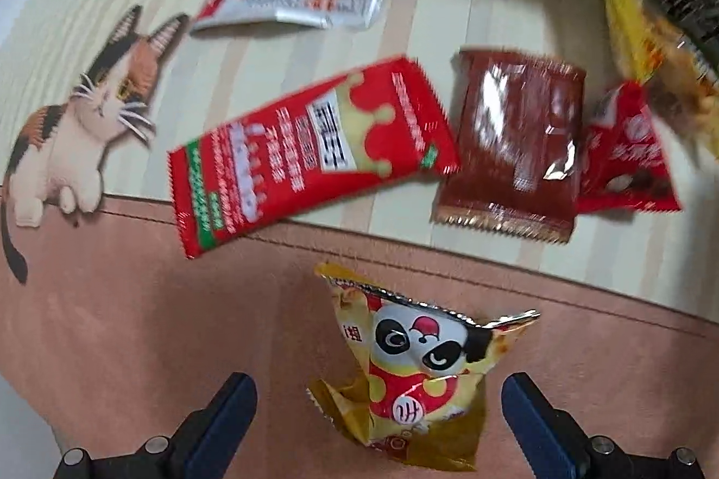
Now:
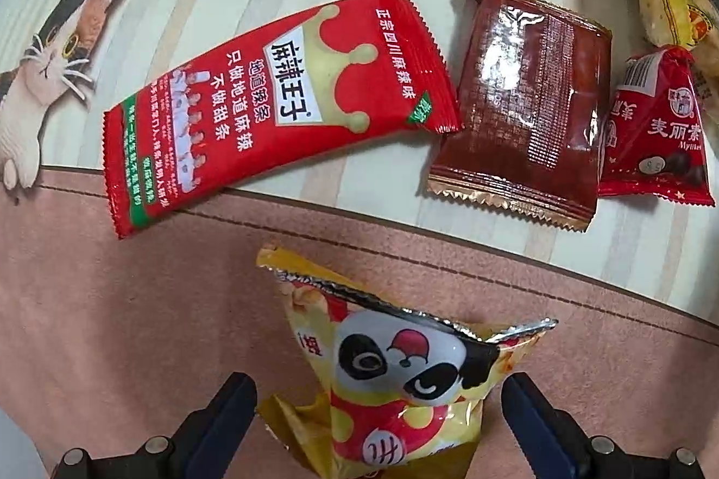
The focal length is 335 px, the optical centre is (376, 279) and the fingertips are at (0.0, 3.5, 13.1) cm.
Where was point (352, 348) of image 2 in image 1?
[385, 329]
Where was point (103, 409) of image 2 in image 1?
[156, 408]
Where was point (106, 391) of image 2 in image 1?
[160, 391]
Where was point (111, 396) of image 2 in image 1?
[165, 395]
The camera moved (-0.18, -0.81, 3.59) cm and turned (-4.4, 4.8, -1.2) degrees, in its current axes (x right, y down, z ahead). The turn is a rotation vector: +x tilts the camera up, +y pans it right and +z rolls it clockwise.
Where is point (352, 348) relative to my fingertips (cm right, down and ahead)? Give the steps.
Match in image 1: (385, 329)
Lens distortion: small
Without the rotation = (385, 329) rotated by (4.4, -4.8, 1.2) degrees = (356, 303)
Disparity in y = 303 - 348 = -45 px
Pixels from centre = 303 - 279 = 24 px
Depth = (focal length × move down - pixels from centre × move ahead) / disparity = (335 × (-0.81) - 24 × 3.59) / (-45) = (-271.35 - 86.16) / (-45) = -357.51 / (-45) = 7.9 cm
Right of the camera = (x - centre x) × depth / focal length = (352 - 376) × 7.9 / 335 = -0.6 cm
Down from the camera = (y - centre y) × depth / focal length = (348 - 279) × 7.9 / 335 = 1.6 cm
Offset = (right, down, depth) - fingertips = (-0.6, 1.6, 7.9) - (0.0, 3.5, 13.1) = (-0.6, -1.9, -5.2) cm
Would closing now pinch that exact spot? no
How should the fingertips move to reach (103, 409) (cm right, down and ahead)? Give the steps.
Match in image 1: (156, 408)
Lens distortion: too large to triangulate
Depth by eye ≈ 14.4 cm
Right of the camera ≈ -16.9 cm
Down from the camera ≈ 8.1 cm
Offset = (right, down, depth) - fingertips = (-16.9, 8.1, 14.4) - (0.0, 3.5, 13.1) = (-16.9, 4.6, 1.3) cm
Would closing now pinch that exact spot? no
